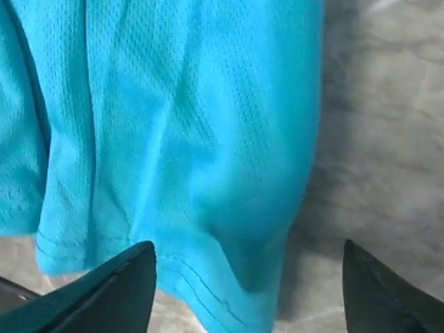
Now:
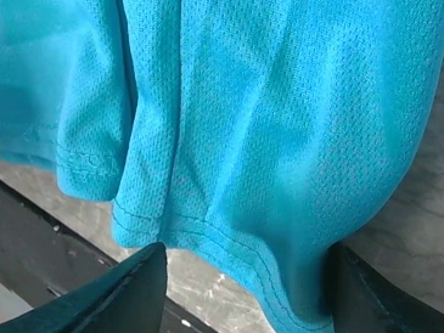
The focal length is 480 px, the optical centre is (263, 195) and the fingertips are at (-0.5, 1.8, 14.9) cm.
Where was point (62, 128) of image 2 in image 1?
out of view
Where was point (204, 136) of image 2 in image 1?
[120, 161]
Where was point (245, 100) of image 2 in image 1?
[154, 124]
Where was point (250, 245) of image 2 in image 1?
[176, 255]
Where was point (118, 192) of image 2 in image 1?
[40, 223]
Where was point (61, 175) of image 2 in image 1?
out of view
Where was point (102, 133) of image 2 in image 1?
[19, 167]
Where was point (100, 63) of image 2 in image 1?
[10, 101]
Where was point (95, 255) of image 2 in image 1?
[15, 292]
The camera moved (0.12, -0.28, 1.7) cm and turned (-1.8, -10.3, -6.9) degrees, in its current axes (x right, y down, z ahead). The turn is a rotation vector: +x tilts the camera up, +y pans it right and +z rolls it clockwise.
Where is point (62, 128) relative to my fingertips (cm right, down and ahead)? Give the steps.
In image 1: out of view, so can't triangulate
Estimated depth ≈ 16.9 cm
Right of the camera = (x - centre x) × depth / focal length = (62 - 263) × 16.9 / 480 = -7.1 cm
Down from the camera = (y - centre y) × depth / focal length = (128 - 195) × 16.9 / 480 = -2.4 cm
Offset = (right, down, depth) - fingertips = (-7.1, -2.4, 16.9) - (-0.5, 1.8, 14.9) = (-6.6, -4.2, 2.0) cm
Between the fingers? no
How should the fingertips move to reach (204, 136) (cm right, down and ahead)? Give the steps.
In image 1: (120, 161)
Lens distortion: small, but there's too little parallax to triangulate reliably
Estimated depth ≈ 14.5 cm
Right of the camera = (x - centre x) × depth / focal length = (204 - 263) × 14.5 / 480 = -1.8 cm
Down from the camera = (y - centre y) × depth / focal length = (136 - 195) × 14.5 / 480 = -1.8 cm
Offset = (right, down, depth) - fingertips = (-1.8, -1.8, 14.5) - (-0.5, 1.8, 14.9) = (-1.3, -3.6, -0.4) cm
Between the fingers? no
